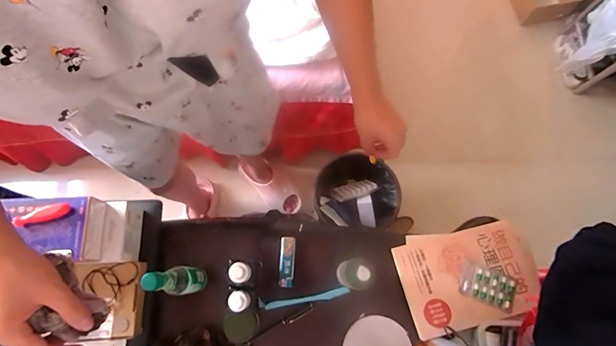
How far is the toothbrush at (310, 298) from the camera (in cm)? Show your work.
Edges: (259, 305), (350, 291)
Actual size parallel to the image plane ≈ 15.4 cm
Size in pixels = √((350 - 259)² + (305 - 291)²) = 92 px
Focal length ≈ 360 px
Distance from the camera = focal length × actual size / size in pixels = 360 × 15.4 / 92 = 60.3 cm
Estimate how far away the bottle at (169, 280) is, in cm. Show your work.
Edges: (139, 284), (207, 277)
Actual size parallel to the image plane ≈ 9.5 cm
Size in pixels = √((207 - 139)² + (284 - 277)²) = 68 px
Distance from the camera = focal length × actual size / size in pixels = 360 × 9.5 / 68 = 50.3 cm
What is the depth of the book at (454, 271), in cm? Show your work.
Edges: (403, 292), (533, 256)
Actual size parallel to the image plane ≈ 22.0 cm
Size in pixels = √((533 - 403)² + (292 - 256)²) = 135 px
Distance from the camera = focal length × actual size / size in pixels = 360 × 22.0 / 135 = 58.7 cm
